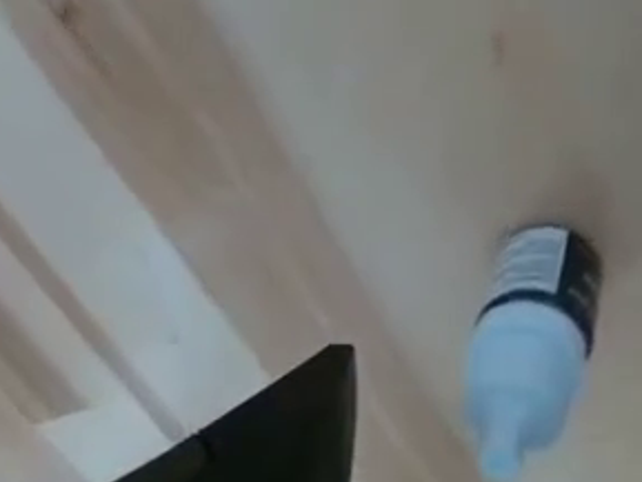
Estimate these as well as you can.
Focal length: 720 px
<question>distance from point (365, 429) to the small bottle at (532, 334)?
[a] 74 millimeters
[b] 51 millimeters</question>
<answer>a</answer>
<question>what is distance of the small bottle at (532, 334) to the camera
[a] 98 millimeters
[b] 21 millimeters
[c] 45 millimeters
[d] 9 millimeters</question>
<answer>a</answer>
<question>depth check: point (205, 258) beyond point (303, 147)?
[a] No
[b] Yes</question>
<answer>b</answer>
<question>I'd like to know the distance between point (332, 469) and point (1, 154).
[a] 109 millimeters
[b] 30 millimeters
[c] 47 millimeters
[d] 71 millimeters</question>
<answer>a</answer>
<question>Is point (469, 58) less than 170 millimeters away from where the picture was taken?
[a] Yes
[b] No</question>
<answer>a</answer>
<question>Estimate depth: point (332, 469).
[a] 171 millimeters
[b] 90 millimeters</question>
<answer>b</answer>
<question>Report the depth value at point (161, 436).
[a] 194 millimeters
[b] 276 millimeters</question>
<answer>a</answer>
